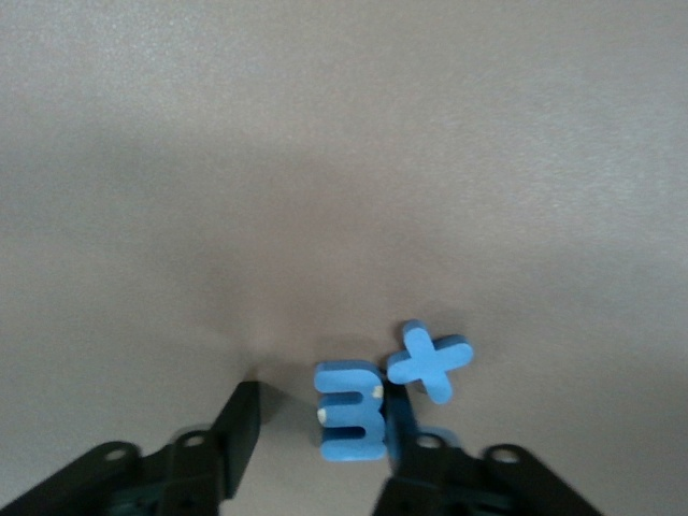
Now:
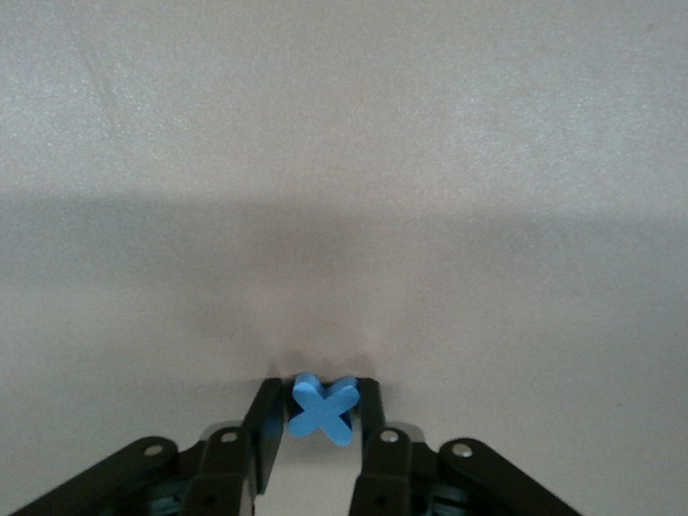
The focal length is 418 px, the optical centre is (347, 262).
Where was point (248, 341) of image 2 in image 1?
[369, 272]
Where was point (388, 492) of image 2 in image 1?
on the gripper
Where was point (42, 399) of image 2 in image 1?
[138, 280]
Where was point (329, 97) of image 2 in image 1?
[533, 33]
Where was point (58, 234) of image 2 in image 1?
[205, 109]
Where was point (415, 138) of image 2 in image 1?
[607, 100]
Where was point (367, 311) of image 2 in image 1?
[500, 270]
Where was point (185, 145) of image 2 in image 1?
[367, 47]
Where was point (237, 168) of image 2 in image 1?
[413, 85]
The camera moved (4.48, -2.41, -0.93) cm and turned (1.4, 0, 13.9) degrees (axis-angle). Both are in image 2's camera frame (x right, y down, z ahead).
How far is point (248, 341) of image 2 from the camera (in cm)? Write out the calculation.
In image 1: (369, 272)
Lens distortion: small
Without the rotation = (369, 272) rotated by (-1.4, 0, -13.9) degrees = (372, 277)
Disparity in x = 372 - 248 = 124 px
Pixels from centre = 372 - 347 = 25 px
Depth = (focal length × move right - pixels from centre × move ahead) / disparity = (418 × 4.48 - 25 × (-0.93)) / 124 = (1872.64 - (-23.25)) / 124 = 1895.89 / 124 = 15.3 cm
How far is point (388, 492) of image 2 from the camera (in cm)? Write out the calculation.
In image 1: it moves with the camera, so can't triangulate
Estimated depth ≈ 8.7 cm
